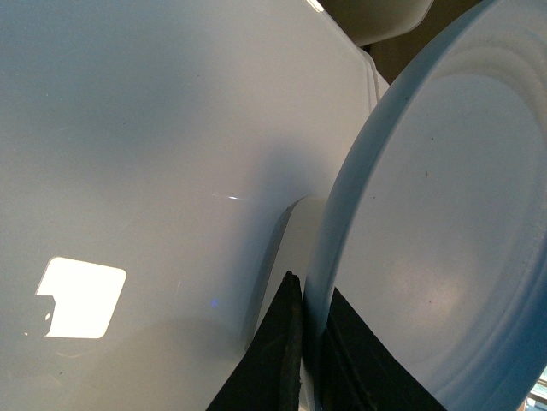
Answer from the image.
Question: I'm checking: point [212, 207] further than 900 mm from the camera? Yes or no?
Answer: No

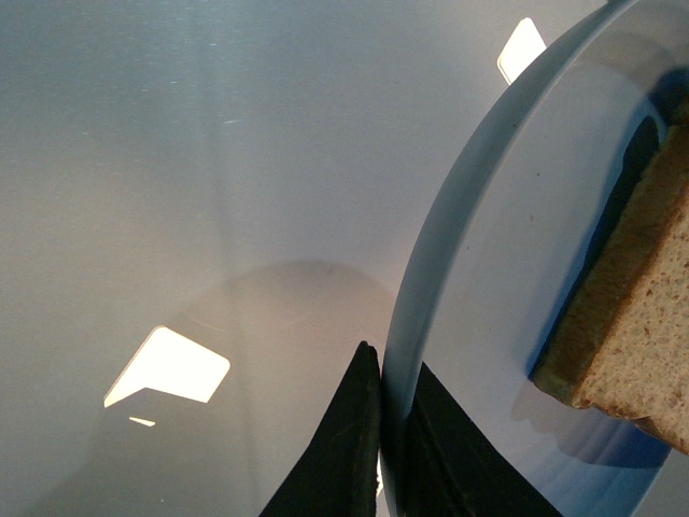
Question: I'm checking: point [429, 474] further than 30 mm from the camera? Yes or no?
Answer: Yes

